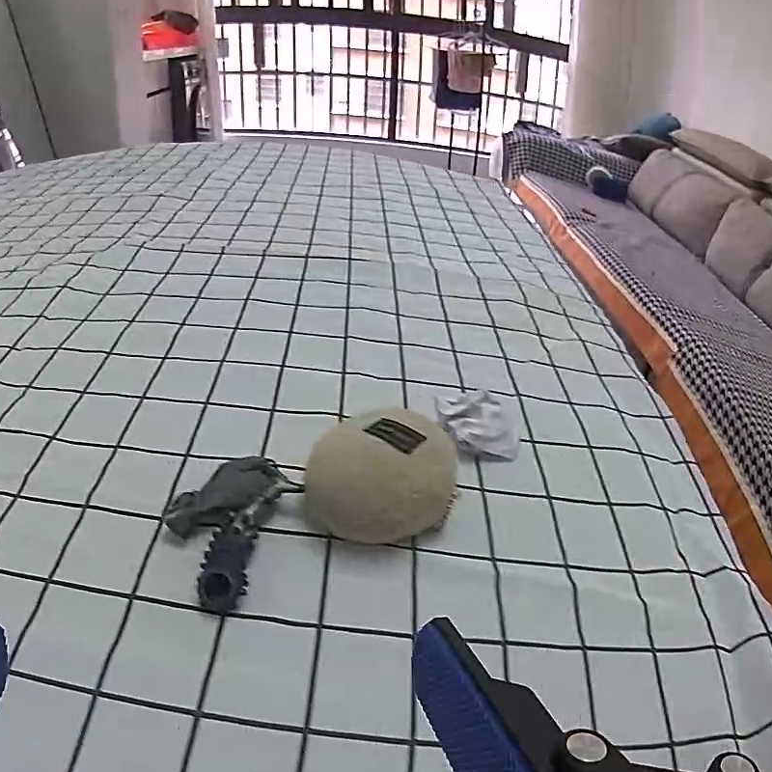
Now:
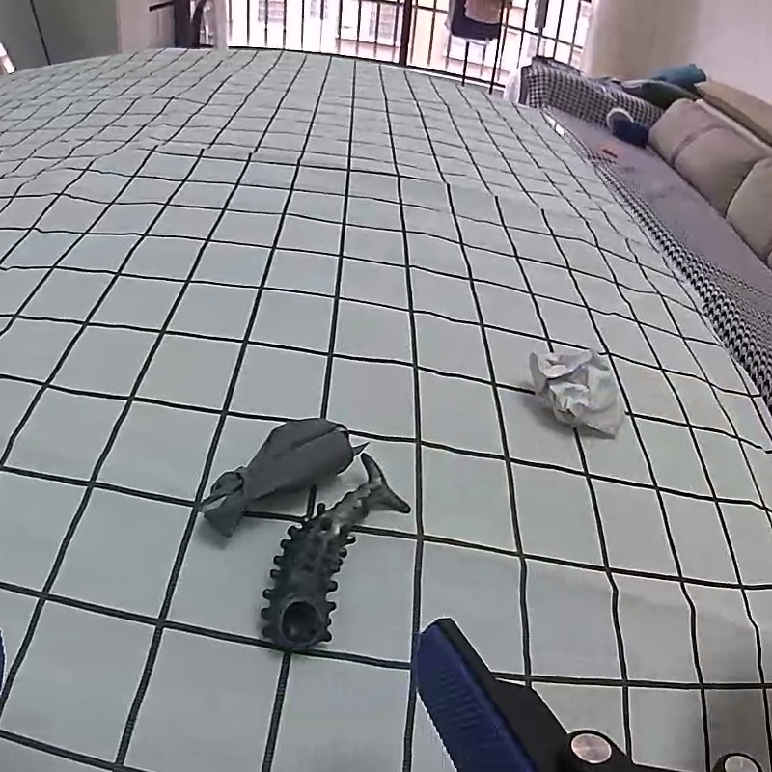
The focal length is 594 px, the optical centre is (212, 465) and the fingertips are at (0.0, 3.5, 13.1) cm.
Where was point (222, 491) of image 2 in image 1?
[178, 506]
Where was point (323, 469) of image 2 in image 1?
[252, 489]
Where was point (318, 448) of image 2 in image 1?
[253, 476]
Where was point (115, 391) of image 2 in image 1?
[105, 441]
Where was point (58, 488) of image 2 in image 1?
[61, 510]
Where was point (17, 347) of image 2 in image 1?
[30, 410]
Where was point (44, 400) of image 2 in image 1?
[51, 449]
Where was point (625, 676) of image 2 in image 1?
[505, 638]
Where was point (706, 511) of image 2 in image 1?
[599, 513]
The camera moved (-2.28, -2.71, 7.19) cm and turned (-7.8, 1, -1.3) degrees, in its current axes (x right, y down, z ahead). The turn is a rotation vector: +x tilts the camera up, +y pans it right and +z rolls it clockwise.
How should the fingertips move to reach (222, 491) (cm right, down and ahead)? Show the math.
In image 1: (178, 506)
Lens distortion: small
Corrected for the turn = (178, 506) rotated by (7.8, -1, 1.3) degrees = (168, 424)
Shift in y = 424 - 491 = -67 px
Pixels from centre = 424 - 465 = -41 px
Depth = (focal length * move down - pixels from centre * move ahead) / shift = (594 * (-2.71) - (-41) * 7.19) / (-67) = (-1609.74 - (-294.79)) / (-67) = -1314.95 / (-67) = 19.6 cm
Right of the camera = (x - centre x) * depth / focal length = (222 - 212) * 19.6 / 594 = 0.3 cm
Down from the camera = (y - centre y) * depth / focal length = (491 - 465) * 19.6 / 594 = 0.9 cm
Offset = (right, down, depth) - fingertips = (0.3, 0.9, 19.6) - (0.0, 3.5, 13.1) = (0.3, -2.6, 6.5) cm
Between the fingers? no
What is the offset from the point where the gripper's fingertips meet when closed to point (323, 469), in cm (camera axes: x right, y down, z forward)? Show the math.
In image 1: (252, 489)
Lens distortion: small
Corrected for the turn = (252, 489) rotated by (7.8, -1, 1.3) degrees = (242, 409)
Shift in x = 242 - 323 = -81 px
Pixels from centre = 242 - 212 = 30 px
Depth = (focal length * move right - pixels from centre * move ahead) / shift = (594 * (-2.28) - 30 * 7.19) / (-81) = (-1354.32 - 215.7) / (-81) = -1570.02 / (-81) = 19.4 cm
Right of the camera = (x - centre x) * depth / focal length = (323 - 212) * 19.4 / 594 = 3.6 cm
Down from the camera = (y - centre y) * depth / focal length = (469 - 465) * 19.4 / 594 = 0.1 cm
Offset = (right, down, depth) - fingertips = (3.6, 0.1, 19.4) - (0.0, 3.5, 13.1) = (3.6, -3.4, 6.3) cm
Between the fingers? no
